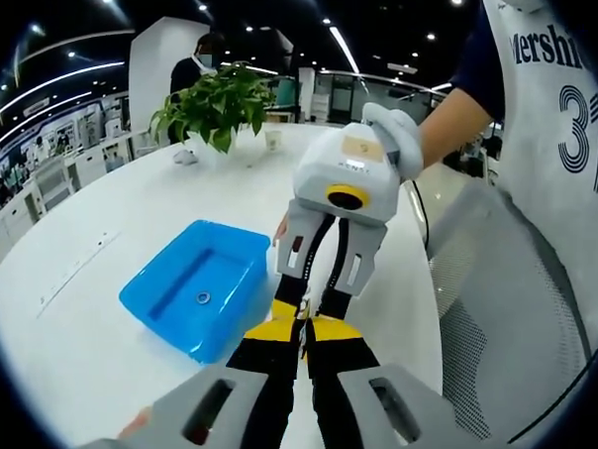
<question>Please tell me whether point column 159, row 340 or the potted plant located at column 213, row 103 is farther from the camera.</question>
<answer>potted plant located at column 213, row 103</answer>
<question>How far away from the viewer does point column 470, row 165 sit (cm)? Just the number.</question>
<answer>363.1</answer>
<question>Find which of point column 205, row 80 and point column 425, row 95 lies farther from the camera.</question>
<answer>point column 425, row 95</answer>
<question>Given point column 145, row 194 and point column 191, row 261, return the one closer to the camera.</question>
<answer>point column 191, row 261</answer>
